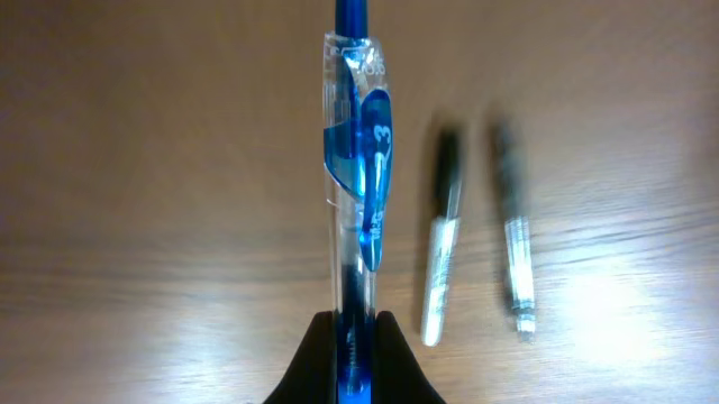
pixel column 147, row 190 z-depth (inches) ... 7.9
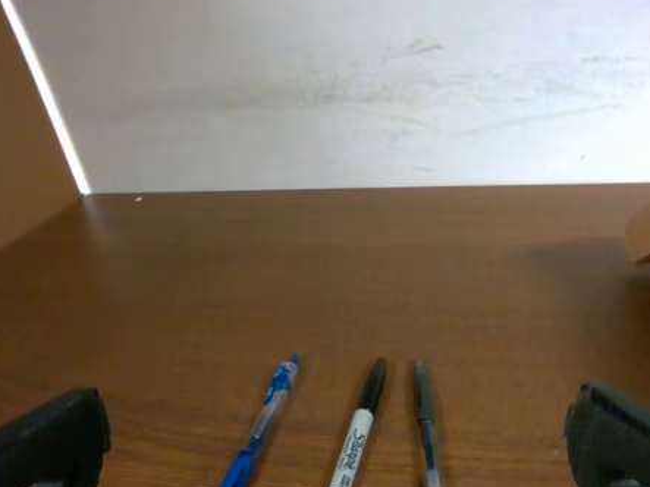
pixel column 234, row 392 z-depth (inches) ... 13.4
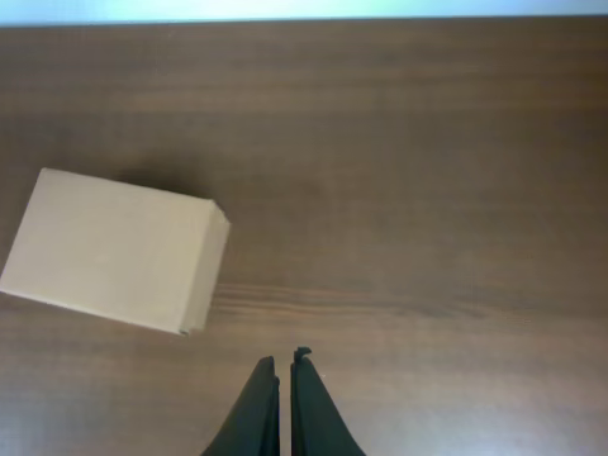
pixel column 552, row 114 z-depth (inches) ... 22.4
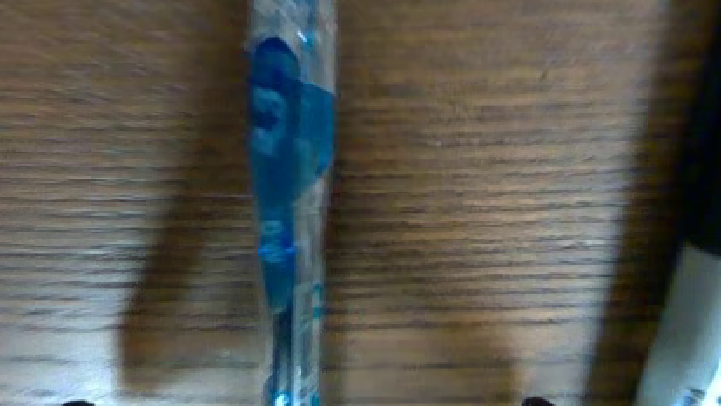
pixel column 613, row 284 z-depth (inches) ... 3.6
